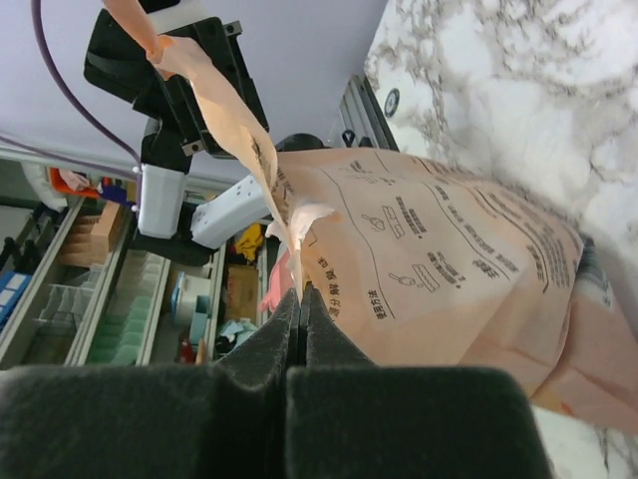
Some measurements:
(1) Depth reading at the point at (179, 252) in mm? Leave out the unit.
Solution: 646
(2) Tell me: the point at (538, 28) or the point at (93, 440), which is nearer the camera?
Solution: point at (93, 440)
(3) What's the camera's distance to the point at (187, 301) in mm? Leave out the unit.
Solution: 2423
